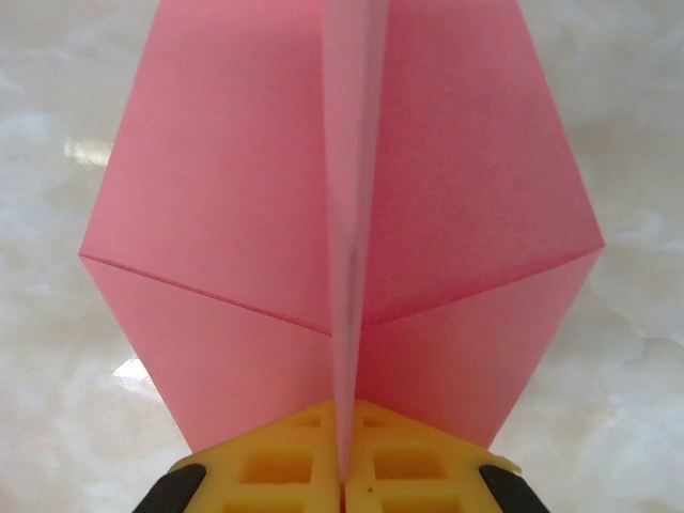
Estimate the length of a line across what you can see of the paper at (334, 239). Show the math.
Actual span ≈ 12.1 cm
Edges: (84, 239), (602, 239)
Span in the image = 602 - 84 = 518 px
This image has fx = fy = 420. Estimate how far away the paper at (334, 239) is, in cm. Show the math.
Depth = focal length * actual span / span in the image = 420 * 12.1 / 518 = 9.8 cm
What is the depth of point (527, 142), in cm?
9.3
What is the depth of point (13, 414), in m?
0.115
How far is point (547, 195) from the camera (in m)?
0.095
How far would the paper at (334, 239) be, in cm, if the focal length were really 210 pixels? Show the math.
Depth = focal length * actual span / span in the image = 210 * 12.1 / 518 = 4.9 cm
